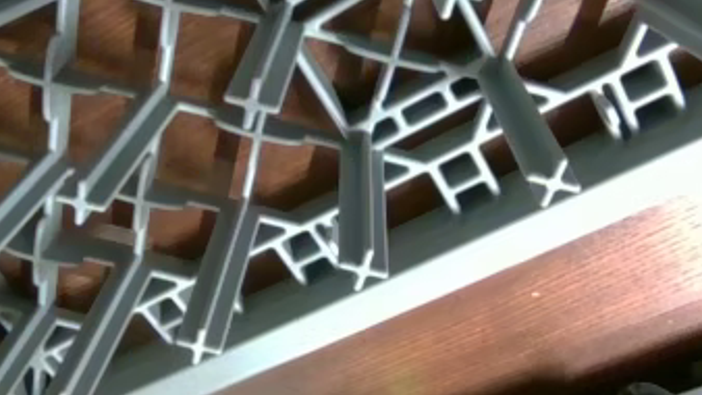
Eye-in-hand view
Along the camera's viewing axis, pixel (302, 366) is 12.5 inches out.
Relative to the camera, pixel (235, 229) sits at a depth of 9.3 inches.
The distance from the camera to pixel (684, 175) is 9.2 inches.
